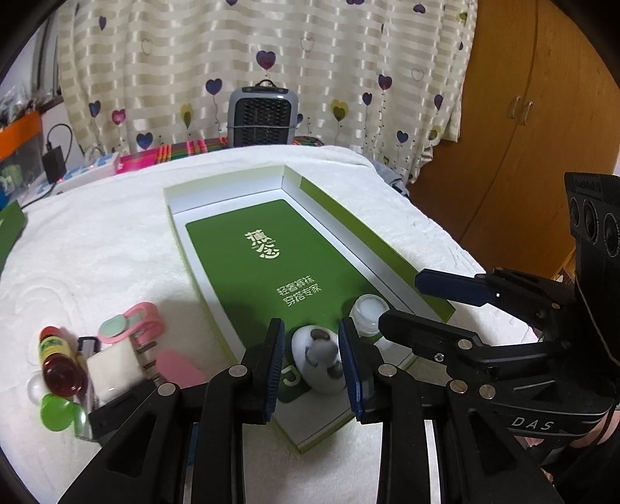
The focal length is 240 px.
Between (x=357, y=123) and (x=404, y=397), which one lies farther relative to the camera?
(x=357, y=123)

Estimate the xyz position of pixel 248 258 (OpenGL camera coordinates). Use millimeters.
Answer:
(-51, 4, -198)

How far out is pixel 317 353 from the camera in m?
0.13

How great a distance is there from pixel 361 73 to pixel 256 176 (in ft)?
1.99

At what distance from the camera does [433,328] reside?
3.97 inches

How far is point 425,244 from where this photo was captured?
26.5cm

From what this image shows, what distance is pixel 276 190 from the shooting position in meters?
0.28

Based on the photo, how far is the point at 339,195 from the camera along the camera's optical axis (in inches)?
12.08

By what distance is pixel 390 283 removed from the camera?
199 mm

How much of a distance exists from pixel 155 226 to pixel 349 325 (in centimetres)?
21.9

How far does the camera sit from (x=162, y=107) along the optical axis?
431 millimetres

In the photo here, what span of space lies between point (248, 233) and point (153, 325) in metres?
0.12

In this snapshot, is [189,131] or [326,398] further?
[189,131]

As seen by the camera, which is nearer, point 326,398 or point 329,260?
point 326,398

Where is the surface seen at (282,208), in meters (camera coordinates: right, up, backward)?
(-0.029, 0.060, -0.257)

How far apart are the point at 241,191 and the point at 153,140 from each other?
0.46 metres

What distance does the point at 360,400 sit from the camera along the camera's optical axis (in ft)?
0.22

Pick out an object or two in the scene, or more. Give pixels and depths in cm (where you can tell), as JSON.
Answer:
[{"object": "pink clip", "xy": [134, 328], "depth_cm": 11.9}, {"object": "small white round jar", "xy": [368, 309], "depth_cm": 15.9}, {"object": "small red bottle", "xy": [62, 364]}, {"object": "green disc", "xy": [57, 413]}, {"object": "white smiley-face toy", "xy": [319, 363], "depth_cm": 12.4}, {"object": "shallow green box", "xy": [216, 201], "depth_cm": 24.1}]
